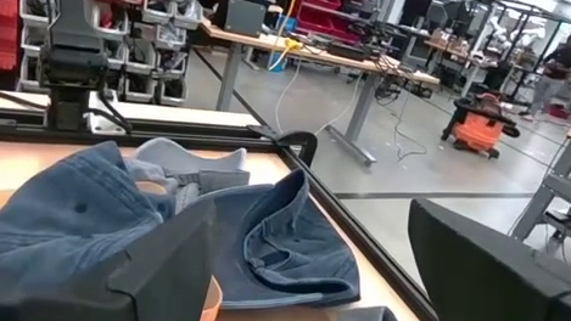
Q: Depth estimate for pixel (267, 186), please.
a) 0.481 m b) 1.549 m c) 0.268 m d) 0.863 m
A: a
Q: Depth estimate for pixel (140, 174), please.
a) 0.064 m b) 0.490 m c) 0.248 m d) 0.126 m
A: b
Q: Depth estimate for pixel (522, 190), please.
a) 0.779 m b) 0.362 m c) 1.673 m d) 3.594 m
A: d
